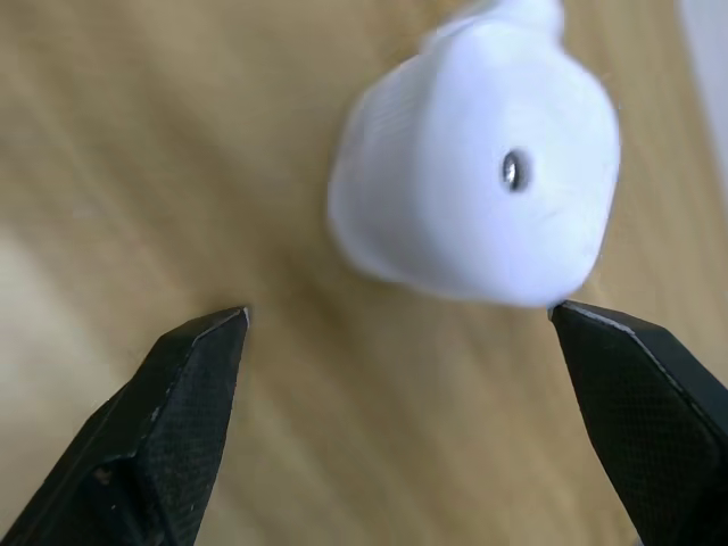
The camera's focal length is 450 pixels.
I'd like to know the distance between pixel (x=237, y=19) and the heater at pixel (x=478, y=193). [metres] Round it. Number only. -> 0.07
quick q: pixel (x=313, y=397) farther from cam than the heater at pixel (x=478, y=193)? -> Yes.
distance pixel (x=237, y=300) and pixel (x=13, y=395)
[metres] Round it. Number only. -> 0.05
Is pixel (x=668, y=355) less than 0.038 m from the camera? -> No.
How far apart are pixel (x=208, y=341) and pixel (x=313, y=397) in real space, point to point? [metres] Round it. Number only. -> 0.04
